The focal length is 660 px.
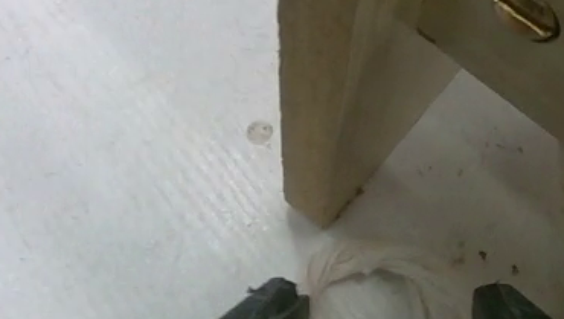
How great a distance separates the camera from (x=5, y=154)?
180mm

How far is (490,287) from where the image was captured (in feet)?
0.435

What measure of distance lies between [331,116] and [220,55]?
0.084 m

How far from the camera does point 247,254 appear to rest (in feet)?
0.556

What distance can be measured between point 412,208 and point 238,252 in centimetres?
4.6

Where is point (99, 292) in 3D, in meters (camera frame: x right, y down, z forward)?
(-0.043, 0.032, 0.167)

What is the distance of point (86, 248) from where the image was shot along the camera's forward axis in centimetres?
17.1

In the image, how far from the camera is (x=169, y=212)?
6.84 inches

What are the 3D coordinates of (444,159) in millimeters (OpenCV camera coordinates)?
(45, 0, 178)

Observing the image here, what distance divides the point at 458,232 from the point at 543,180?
0.097 feet

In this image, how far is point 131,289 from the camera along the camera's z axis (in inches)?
6.57

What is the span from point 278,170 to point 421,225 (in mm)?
40

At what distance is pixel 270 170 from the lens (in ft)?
0.582

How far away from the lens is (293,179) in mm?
153

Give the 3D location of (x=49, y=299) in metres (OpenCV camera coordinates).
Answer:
(-0.054, 0.034, 0.166)

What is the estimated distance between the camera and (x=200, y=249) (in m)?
0.170

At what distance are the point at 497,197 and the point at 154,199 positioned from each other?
90 millimetres

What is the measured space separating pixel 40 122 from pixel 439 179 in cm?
10.4
